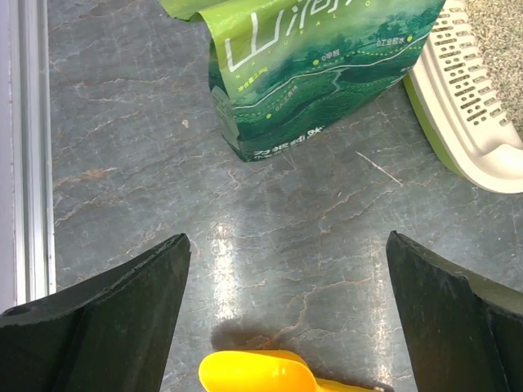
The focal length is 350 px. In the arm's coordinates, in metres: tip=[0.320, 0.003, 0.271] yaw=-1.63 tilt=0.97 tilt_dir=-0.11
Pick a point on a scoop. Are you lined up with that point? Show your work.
Scoop: at (234, 371)
Spot straight below the gripper: (273, 232)
Offset right in the image ≈ -0.039 m
Offset up in the image ≈ -0.138 m
Image right, in the arm's axes = (cos(yaw), sin(yaw)) = (cos(-1.63), sin(-1.63)) = (-0.059, -0.998)
Image up, in the arm's axes = (-sin(yaw), cos(yaw)) = (0.998, -0.059)
Move = offset right × image right + offset up × image up = -0.039 × (-0.059, -0.998) + (-0.138) × (0.998, -0.059) = (-0.135, 0.047) m
New position = tip + move = (0.320, 0.003) + (-0.135, 0.047) = (0.185, 0.050) m
Length of the move = √((-0.135)² + 0.047²) = 0.143 m
Lined up (within 0.02 m)? 0.143 ≥ 0.02, so no
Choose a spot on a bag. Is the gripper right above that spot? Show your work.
Bag: at (309, 56)
Spot straight below the gripper: (273, 232)
Offset right in the image ≈ 0.023 m
Offset up in the image ≈ 0.134 m
Image right, in the arm's axes = (cos(yaw), sin(yaw)) = (cos(-1.63), sin(-1.63)) = (-0.059, -0.998)
Image up, in the arm's axes = (-sin(yaw), cos(yaw)) = (0.998, -0.059)
Move = offset right × image right + offset up × image up = 0.023 × (-0.059, -0.998) + 0.134 × (0.998, -0.059) = (0.132, -0.031) m
New position = tip + move = (0.320, 0.003) + (0.132, -0.031) = (0.452, -0.028) m
Length of the move = √(0.132² + (-0.031)²) = 0.136 m
Lined up (within 0.02 m)? 0.136 ≥ 0.02, so no
